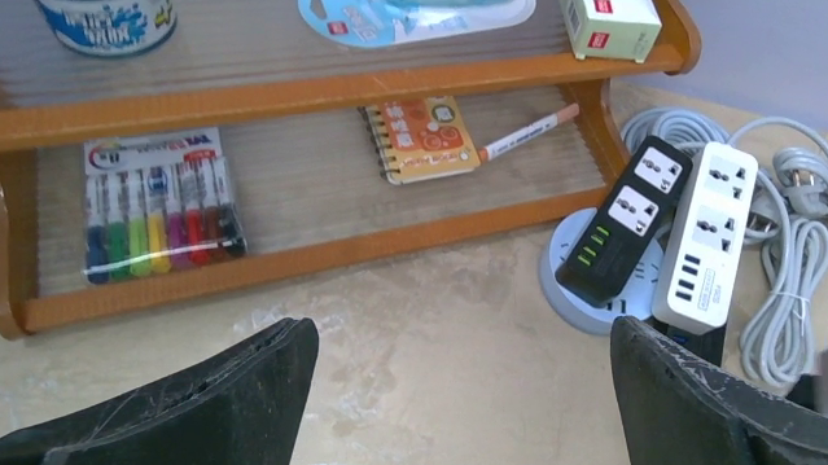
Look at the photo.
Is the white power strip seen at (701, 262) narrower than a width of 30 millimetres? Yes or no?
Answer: No
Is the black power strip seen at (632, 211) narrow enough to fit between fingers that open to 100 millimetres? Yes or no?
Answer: Yes
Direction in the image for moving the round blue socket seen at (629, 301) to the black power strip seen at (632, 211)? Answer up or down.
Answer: Up
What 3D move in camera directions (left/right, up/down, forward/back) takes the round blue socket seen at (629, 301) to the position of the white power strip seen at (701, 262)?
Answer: Right: 52 millimetres, up: 33 millimetres and back: 22 millimetres
